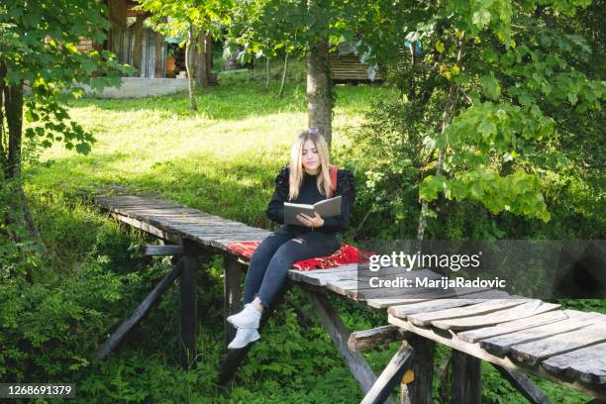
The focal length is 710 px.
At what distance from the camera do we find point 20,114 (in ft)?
25.1

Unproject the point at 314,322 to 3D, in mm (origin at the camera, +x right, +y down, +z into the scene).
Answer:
(131, 1389, 8219)

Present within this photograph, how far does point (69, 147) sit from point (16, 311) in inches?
62.1

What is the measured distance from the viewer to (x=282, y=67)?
21.9m

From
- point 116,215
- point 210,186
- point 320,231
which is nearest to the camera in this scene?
point 320,231

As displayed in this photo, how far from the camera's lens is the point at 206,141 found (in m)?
13.2

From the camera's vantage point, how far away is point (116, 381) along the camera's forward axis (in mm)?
6758

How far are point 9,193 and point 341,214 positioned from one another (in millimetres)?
3058

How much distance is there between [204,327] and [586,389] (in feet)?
17.9

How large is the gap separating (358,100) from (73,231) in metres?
10.2

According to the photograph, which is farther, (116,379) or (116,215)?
(116,215)

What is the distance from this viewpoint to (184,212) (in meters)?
8.28

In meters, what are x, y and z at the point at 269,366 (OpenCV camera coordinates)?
(-0.34, 1.68, 7.23)

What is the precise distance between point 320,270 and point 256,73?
711 inches

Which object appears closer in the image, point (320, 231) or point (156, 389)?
point (320, 231)

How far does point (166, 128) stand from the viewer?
14.5 meters

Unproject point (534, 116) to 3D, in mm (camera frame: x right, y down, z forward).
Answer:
(1944, -720, 5984)

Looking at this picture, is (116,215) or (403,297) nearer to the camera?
(403,297)

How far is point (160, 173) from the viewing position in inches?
421

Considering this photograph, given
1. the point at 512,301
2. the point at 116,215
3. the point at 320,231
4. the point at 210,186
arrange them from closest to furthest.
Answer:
the point at 512,301, the point at 320,231, the point at 116,215, the point at 210,186

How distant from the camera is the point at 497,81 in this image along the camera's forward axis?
6.03 m

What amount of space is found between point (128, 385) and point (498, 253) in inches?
219

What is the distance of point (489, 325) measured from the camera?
12.5ft
